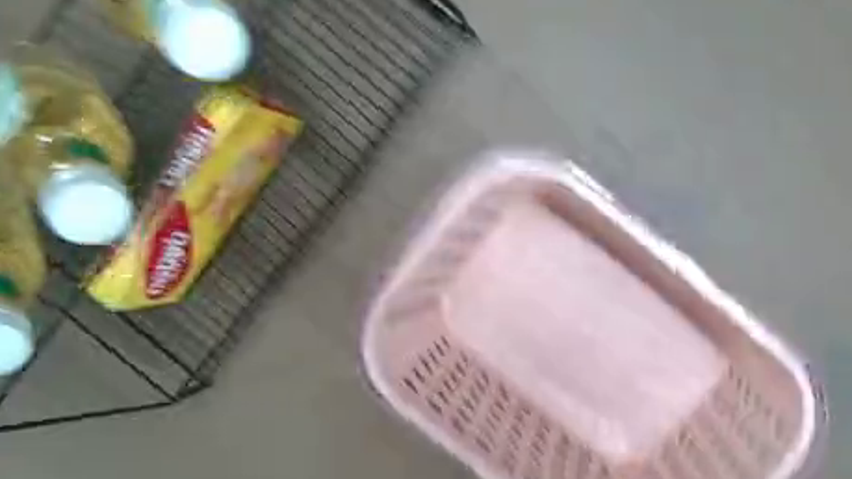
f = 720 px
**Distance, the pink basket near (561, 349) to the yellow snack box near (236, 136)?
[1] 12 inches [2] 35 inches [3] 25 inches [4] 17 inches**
1

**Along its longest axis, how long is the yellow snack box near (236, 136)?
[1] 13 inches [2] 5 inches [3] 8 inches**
3

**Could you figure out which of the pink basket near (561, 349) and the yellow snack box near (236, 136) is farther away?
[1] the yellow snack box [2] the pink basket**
2

